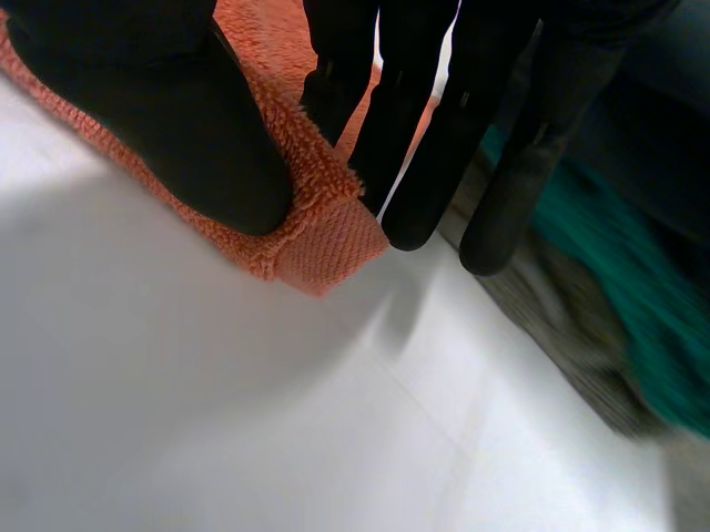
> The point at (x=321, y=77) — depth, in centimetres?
12.4 centimetres
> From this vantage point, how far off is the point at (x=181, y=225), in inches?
4.9 inches
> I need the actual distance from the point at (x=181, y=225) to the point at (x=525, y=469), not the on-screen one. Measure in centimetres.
15.1 centimetres
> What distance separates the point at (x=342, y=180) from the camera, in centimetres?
9.5 centimetres
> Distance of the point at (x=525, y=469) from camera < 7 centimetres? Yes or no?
no
